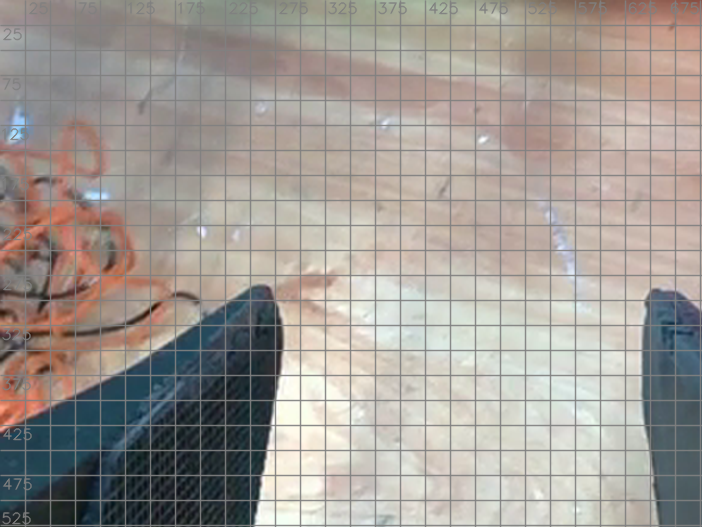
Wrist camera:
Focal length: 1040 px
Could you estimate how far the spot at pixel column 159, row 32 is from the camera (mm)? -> 332 millimeters
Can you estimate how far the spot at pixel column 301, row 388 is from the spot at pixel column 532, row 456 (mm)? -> 62 millimeters
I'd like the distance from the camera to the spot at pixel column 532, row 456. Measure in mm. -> 243 millimeters
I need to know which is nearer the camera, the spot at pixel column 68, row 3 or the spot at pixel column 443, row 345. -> The spot at pixel column 443, row 345
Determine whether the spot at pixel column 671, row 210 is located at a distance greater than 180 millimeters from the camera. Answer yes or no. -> Yes
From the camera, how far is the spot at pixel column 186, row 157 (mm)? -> 310 millimeters
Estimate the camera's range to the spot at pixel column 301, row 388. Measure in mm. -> 270 millimeters
